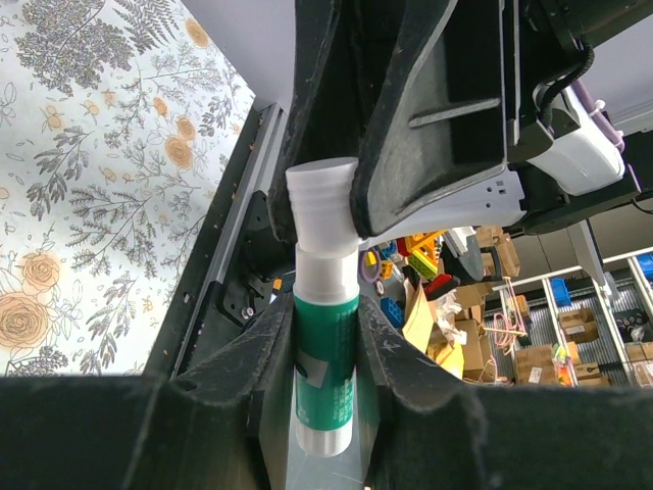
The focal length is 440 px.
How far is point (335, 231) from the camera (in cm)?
11.1
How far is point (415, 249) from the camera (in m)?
0.989
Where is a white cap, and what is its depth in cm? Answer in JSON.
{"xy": [320, 443], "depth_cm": 14.7}
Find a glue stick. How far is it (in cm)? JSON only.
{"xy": [317, 179], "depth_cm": 10.5}
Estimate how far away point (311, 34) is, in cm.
14.2
